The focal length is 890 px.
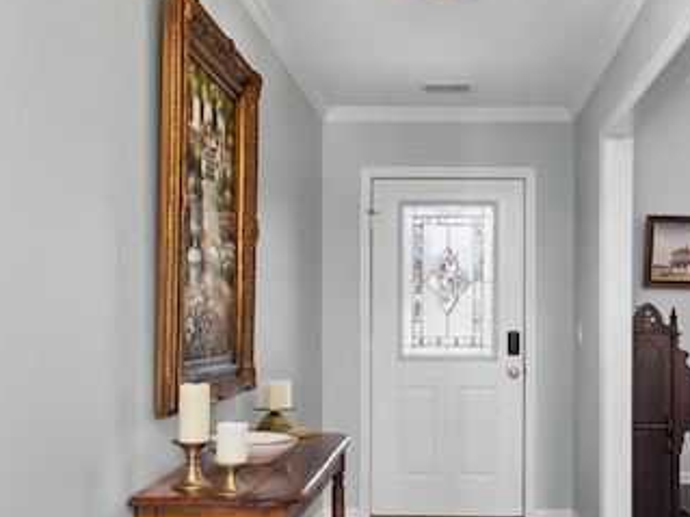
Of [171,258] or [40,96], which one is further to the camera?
[171,258]

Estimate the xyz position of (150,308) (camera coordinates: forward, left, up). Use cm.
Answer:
(241, 51, -14)

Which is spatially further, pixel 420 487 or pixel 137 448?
pixel 420 487

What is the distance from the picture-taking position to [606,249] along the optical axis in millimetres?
4144

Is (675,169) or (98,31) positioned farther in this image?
(675,169)

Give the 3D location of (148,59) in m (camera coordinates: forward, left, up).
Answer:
(2.44, 0.51, 0.52)

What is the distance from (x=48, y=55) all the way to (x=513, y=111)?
369 centimetres

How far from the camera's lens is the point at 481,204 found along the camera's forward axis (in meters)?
5.28

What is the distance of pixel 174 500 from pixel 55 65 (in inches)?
41.0

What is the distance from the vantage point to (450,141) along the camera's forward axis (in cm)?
531

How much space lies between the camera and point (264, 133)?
12.7 feet

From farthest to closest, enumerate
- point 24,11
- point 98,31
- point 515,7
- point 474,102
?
1. point 474,102
2. point 515,7
3. point 98,31
4. point 24,11

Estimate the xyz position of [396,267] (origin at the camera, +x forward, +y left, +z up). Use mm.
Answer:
(5311, -318, -55)

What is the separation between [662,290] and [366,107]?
8.49 ft

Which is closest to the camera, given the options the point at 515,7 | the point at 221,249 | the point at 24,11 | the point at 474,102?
the point at 24,11

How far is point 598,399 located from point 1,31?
11.0ft

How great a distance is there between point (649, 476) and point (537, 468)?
0.77 metres

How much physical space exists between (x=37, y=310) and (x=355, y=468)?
366cm

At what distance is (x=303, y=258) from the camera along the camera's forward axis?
4787mm

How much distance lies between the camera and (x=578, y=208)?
5.02 metres

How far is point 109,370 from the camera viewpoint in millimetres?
2152

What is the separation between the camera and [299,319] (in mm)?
4622

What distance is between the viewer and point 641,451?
452 centimetres
